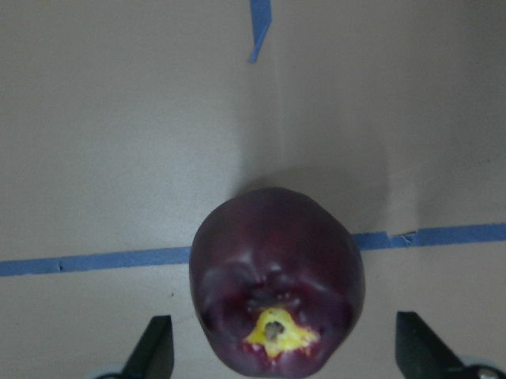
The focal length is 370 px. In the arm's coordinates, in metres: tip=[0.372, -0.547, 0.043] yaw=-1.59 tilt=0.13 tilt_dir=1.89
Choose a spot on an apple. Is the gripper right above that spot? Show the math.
Apple: pixel (278, 286)
Where the gripper would land: (281, 321)
Offset right in the image ≈ 0.001 m
Offset up in the image ≈ 0.029 m
Image right, in the arm's axes = (cos(yaw), sin(yaw)) = (cos(-1.59), sin(-1.59)) = (-0.019, -1.000)
Image up, in the arm's axes = (-sin(yaw), cos(yaw)) = (1.000, -0.019)
Move = offset right × image right + offset up × image up = 0.001 × (-0.019, -1.000) + 0.029 × (1.000, -0.019) = (0.029, -0.002) m
Target = tip + move = (0.372, -0.547) + (0.029, -0.002) = (0.401, -0.549) m
Distance to move = √(0.029² + (-0.002)²) = 0.029 m
Lined up (within 0.02 m)? 0.029 ≥ 0.02, so no
